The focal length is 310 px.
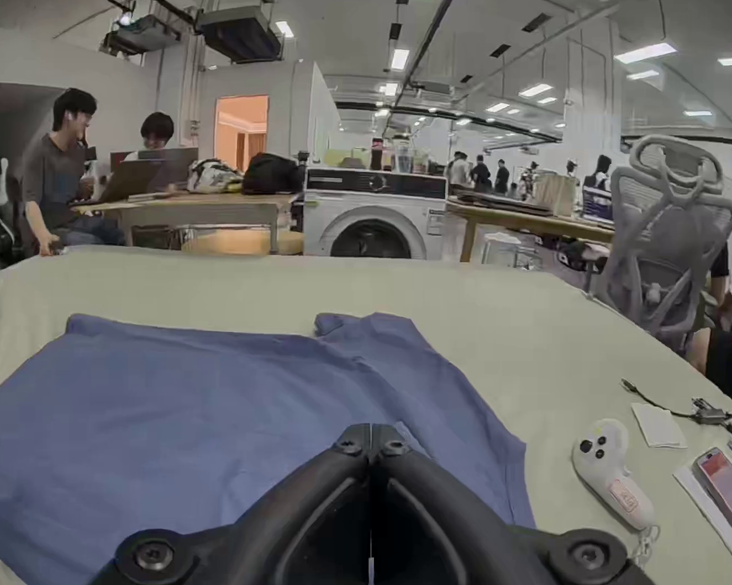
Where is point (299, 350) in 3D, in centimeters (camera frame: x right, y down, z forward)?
(-8.8, 7.8, 40.8)

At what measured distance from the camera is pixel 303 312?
0.571m

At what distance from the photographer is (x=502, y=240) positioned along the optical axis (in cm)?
231.3

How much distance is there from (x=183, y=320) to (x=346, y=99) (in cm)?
824.5

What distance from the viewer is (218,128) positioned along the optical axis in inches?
208.96

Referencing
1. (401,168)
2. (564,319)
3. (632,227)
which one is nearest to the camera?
(564,319)

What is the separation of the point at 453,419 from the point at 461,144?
8.127 m

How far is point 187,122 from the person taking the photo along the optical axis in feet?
15.601

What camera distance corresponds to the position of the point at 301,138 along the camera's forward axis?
5486 millimetres

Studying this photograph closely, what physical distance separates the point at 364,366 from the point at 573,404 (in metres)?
0.289

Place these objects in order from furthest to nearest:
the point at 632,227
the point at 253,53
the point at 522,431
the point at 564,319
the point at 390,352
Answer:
the point at 253,53 → the point at 632,227 → the point at 564,319 → the point at 390,352 → the point at 522,431

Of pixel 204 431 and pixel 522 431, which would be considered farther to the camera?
pixel 522 431

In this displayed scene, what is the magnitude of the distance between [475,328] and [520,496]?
0.358 m

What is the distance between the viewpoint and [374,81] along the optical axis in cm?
675.9

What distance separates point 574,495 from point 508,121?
8.951 meters

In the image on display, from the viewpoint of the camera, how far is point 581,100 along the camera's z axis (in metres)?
4.375

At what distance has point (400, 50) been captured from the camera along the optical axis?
507.5cm

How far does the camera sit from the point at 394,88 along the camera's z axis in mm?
6863

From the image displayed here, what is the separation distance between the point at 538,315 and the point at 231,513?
670mm

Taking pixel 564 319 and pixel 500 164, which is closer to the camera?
pixel 564 319

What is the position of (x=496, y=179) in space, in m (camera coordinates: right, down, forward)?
(3.114, -2.704, 6.758)

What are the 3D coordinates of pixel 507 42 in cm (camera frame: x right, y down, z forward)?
(357.7, -635.3, 577.4)

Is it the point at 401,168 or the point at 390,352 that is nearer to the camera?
the point at 390,352
